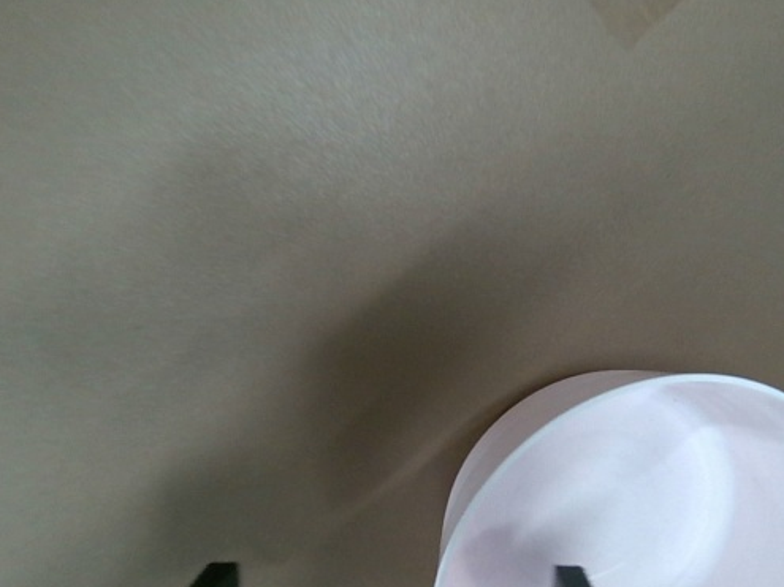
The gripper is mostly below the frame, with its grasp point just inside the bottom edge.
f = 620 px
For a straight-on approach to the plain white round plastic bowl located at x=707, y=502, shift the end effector 9.8 centimeters to the right and 1.0 centimeters up.
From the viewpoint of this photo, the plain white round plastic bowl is 19.8 centimeters away.
